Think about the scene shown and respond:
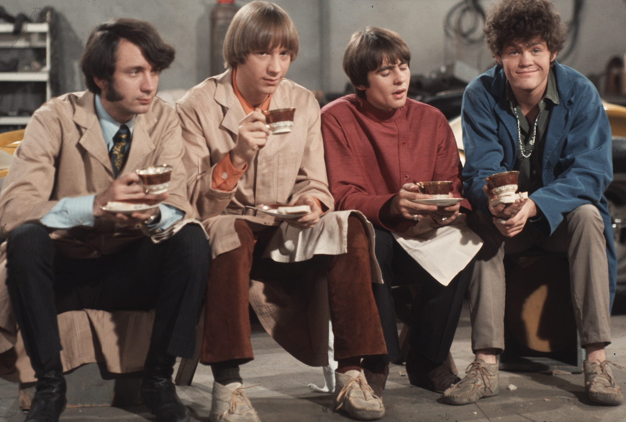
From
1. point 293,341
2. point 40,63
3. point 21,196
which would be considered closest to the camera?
point 21,196

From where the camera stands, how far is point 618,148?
369cm

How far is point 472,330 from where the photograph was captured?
2523mm

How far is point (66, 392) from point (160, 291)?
55cm

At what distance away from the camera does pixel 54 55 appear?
8.69 meters

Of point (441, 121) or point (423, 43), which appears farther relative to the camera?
point (423, 43)

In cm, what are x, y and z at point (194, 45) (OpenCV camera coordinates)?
(-178, -247, 922)

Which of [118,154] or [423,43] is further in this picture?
[423,43]

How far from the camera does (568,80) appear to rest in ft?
9.06

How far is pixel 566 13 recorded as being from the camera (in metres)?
8.57

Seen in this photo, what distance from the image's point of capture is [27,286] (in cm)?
198

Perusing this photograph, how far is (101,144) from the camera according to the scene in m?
2.23

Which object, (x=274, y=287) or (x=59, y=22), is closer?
(x=274, y=287)

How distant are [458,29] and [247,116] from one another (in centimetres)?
739

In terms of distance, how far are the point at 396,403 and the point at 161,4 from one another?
8138 millimetres

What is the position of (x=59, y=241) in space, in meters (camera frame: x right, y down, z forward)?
(-0.86, 0.10, 2.10)

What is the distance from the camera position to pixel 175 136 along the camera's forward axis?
2351 millimetres

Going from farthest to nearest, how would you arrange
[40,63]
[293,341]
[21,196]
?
[40,63] → [293,341] → [21,196]

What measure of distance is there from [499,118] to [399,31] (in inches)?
255

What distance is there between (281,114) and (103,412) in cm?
127

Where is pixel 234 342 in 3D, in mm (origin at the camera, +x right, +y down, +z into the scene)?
(-267, 446, 2095)

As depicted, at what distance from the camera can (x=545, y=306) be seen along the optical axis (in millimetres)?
2825

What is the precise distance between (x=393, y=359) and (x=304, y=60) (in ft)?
24.1
